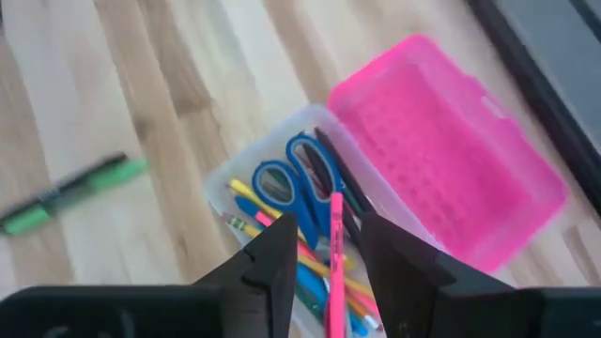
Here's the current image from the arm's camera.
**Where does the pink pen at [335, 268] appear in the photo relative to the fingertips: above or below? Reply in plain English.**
The pink pen at [335, 268] appears below the fingertips in the photo.

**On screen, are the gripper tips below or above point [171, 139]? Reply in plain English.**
In the photo, the gripper tips are below point [171, 139].

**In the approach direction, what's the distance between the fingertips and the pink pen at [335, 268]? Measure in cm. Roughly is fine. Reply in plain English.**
Counting only the direction the gripper points, the pink pen at [335, 268] is ahead of the jaw tips by 12 centimeters.

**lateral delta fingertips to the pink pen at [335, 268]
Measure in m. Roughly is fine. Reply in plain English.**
The TCP must translate sideways to align with the pink pen at [335, 268], by 0.02 meters to the right.

